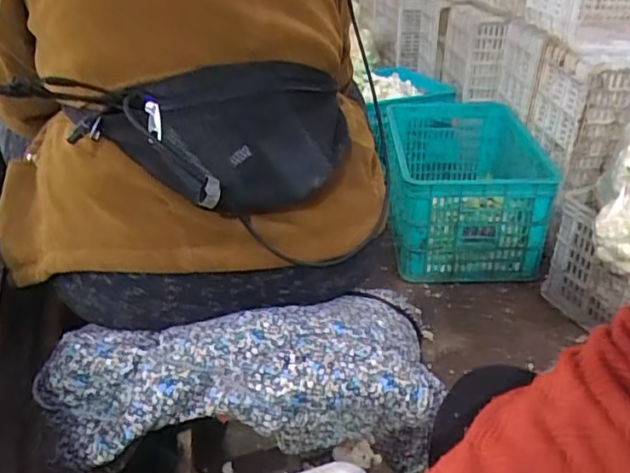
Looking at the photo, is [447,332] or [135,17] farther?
[447,332]

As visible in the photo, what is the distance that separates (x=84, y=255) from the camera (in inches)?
24.34

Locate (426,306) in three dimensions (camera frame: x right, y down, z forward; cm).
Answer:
(25.8, 16.0, 130.3)

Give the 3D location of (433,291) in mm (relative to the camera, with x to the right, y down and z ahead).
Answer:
(287, 133, 1364)

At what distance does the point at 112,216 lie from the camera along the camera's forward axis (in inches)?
23.74

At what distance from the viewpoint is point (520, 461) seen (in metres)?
0.29

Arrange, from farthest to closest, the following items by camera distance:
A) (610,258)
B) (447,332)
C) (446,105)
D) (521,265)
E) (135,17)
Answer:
1. (446,105)
2. (521,265)
3. (447,332)
4. (610,258)
5. (135,17)

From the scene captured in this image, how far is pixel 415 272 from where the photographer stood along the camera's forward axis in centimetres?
139.2

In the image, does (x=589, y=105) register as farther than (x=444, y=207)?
No

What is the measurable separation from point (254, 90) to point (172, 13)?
13.8cm

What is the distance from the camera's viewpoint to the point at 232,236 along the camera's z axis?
609 mm

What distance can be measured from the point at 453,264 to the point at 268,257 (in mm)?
844

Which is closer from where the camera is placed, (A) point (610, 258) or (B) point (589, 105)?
(A) point (610, 258)

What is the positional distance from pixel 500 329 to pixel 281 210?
0.78m

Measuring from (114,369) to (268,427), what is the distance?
0.17 m

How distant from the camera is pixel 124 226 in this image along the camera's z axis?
60.3 cm

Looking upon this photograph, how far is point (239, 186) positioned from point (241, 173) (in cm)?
1.3

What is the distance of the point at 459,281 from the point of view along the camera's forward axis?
1.38 m

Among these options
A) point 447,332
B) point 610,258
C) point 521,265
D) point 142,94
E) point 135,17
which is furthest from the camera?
point 521,265

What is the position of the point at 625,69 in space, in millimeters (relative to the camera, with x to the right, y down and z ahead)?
(683, -367, 1220)

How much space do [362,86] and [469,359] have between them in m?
0.92

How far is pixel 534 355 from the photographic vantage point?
1151 mm

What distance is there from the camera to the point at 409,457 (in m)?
0.78
